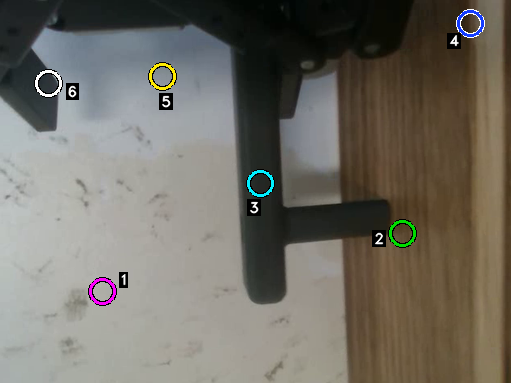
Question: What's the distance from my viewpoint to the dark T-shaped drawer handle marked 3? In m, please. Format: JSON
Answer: {"estimate_m": 0.17}

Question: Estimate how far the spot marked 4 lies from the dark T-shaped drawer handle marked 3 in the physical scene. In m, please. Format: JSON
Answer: {"estimate_m": 0.08}

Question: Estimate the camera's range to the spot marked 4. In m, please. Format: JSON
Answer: {"estimate_m": 0.13}

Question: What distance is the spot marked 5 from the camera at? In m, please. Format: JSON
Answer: {"estimate_m": 0.23}

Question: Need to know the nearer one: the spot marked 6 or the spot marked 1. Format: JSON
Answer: {"estimate": "spot marked 6"}

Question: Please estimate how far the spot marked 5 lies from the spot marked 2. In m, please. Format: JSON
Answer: {"estimate_m": 0.13}

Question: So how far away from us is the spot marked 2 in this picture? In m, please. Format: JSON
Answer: {"estimate_m": 0.18}

